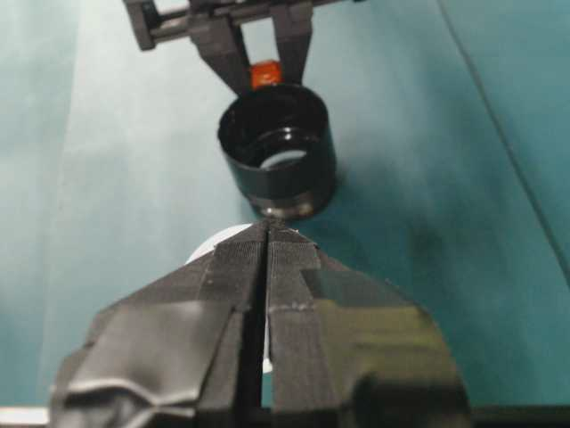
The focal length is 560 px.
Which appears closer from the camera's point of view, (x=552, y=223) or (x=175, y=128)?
(x=552, y=223)

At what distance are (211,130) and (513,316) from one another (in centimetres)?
26.7

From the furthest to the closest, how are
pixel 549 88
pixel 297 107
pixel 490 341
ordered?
pixel 549 88, pixel 297 107, pixel 490 341

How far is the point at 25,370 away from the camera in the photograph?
362 millimetres

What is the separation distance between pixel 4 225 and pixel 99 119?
0.389 feet

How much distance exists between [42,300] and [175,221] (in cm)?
10.9

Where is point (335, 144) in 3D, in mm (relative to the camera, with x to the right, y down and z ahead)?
(29, -71, 418)

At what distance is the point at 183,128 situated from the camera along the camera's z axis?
456mm

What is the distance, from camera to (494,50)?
1.448 feet

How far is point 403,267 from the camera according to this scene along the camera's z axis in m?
0.354

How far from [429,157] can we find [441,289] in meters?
0.105

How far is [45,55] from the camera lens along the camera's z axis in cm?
54.8

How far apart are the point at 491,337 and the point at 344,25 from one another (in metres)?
0.307

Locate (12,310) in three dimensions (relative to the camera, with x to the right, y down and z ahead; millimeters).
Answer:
(-200, 50, 390)

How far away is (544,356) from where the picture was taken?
310 mm

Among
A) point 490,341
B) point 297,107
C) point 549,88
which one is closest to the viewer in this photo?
point 490,341

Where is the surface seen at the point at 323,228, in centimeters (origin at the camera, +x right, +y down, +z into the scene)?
(1.9, -0.8, 38.0)

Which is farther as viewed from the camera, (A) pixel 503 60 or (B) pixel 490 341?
(A) pixel 503 60

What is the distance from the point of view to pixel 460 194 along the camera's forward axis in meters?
0.375

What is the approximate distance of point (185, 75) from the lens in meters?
0.492

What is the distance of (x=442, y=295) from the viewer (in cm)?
34.0

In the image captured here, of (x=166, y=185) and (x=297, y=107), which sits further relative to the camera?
(x=166, y=185)
